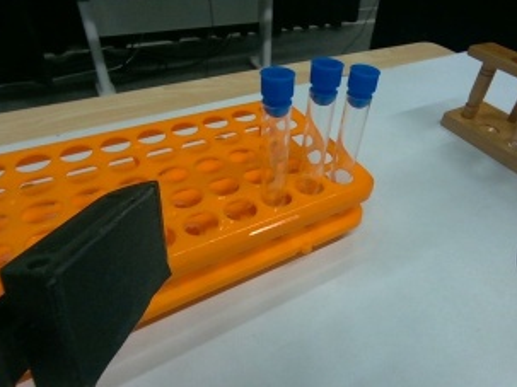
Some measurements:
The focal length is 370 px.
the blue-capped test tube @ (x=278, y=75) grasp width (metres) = 0.014
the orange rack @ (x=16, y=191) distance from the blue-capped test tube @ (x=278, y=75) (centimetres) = 15.5
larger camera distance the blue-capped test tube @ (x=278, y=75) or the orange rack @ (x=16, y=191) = orange rack
